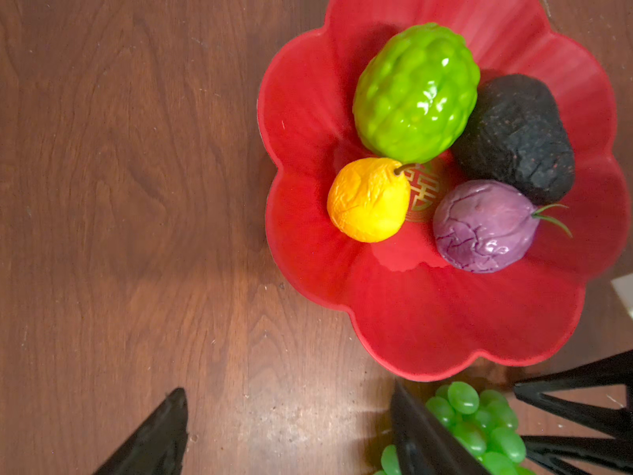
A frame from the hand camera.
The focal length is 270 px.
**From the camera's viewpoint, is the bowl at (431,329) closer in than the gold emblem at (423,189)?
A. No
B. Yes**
B

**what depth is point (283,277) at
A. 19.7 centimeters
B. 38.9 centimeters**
A

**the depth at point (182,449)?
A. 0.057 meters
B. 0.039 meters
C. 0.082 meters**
C

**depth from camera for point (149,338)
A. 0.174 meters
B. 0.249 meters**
A

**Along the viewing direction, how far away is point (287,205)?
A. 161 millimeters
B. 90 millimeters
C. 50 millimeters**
A

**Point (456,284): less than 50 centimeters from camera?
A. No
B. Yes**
B

